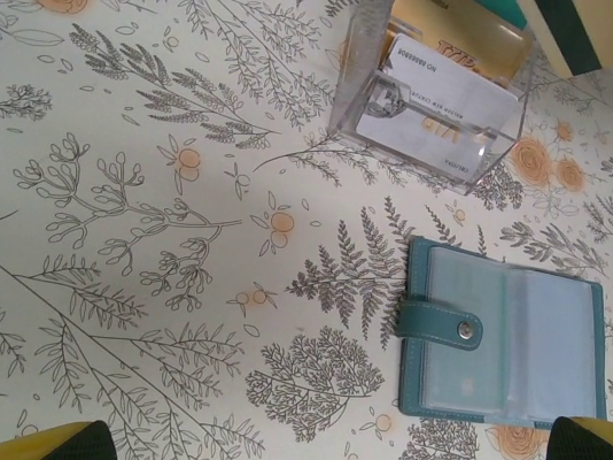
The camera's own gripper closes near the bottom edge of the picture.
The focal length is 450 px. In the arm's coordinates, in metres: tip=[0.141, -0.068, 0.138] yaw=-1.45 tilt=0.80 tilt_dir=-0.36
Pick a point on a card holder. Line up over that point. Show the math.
Card holder: pixel (503, 347)
Going straight down, the gripper lands at: (211, 411)
Gap right in the image ≈ 0.174 m
Gap up in the image ≈ 0.032 m
Image right, in the arm's axes = (cos(yaw), sin(yaw)) = (cos(-1.45), sin(-1.45)) = (0.121, -0.993)
Image up, in the arm's axes = (-sin(yaw), cos(yaw)) = (0.993, 0.121)
Move = gap right × image right + gap up × image up = 0.174 × (0.121, -0.993) + 0.032 × (0.993, 0.121) = (0.053, -0.169) m
New position = tip + move = (0.141, -0.068) + (0.053, -0.169) = (0.194, -0.237) m
Distance to move = √(0.053² + (-0.169)²) = 0.177 m
Lined up already (within 0.02 m)? 0.177 ≥ 0.02, so no
